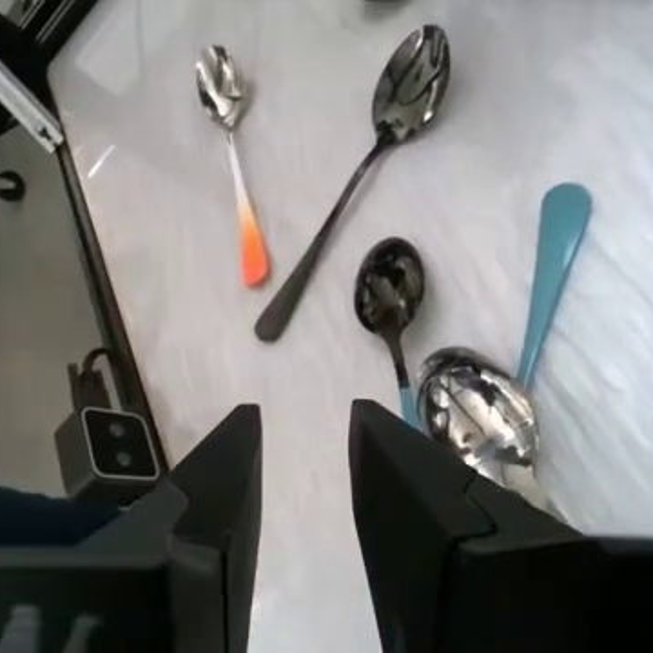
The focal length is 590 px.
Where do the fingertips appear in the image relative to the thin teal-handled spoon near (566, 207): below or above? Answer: below
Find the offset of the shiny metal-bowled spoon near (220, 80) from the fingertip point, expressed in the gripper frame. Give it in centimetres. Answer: 2.7 left, 7.4 up, 31.9 forward
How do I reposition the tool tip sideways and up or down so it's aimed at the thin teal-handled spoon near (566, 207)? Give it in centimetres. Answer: 12.0 right, 1.9 up
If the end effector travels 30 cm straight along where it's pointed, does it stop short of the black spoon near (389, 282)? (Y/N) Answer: N
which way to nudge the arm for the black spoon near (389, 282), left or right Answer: right
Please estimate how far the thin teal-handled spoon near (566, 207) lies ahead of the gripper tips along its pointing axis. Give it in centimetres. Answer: 14.6
